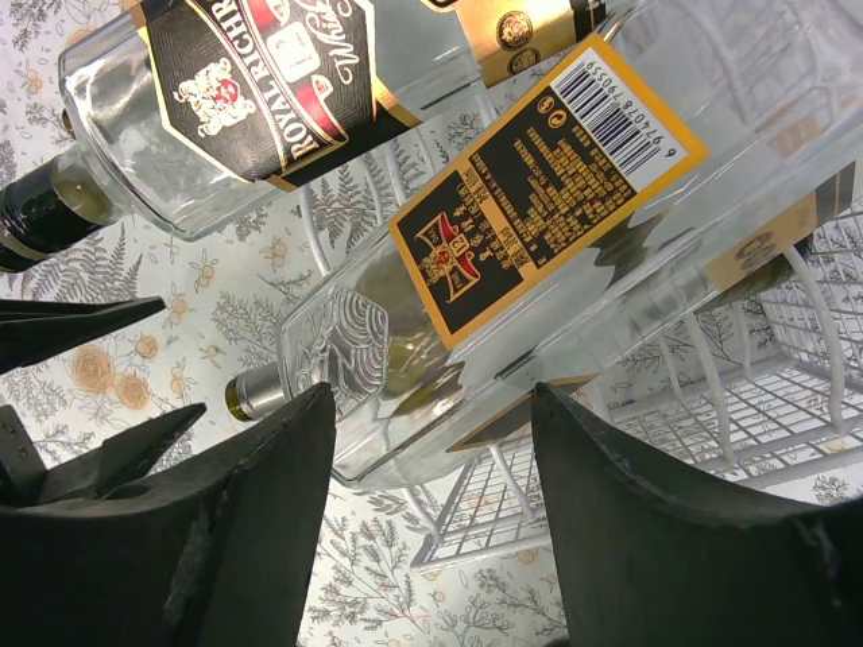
(1) If you crop this photo a little at a time from the top edge, which of the bottle seen at column 433, row 370 or the orange-edged label seen at column 588, row 144 gets cut off first?
Solution: the orange-edged label
(2) If you tore the picture into two strips with a vertical tear separating the bottle seen at column 433, row 370 from the orange-edged label seen at column 588, row 144, which strip would the orange-edged label seen at column 588, row 144 be on, the left or right strip?
Solution: right
(3) Counting sideways only, which of the orange-edged label seen at column 588, row 144 or the bottle seen at column 433, row 370 sits farther from the right side of the frame?
Solution: the bottle
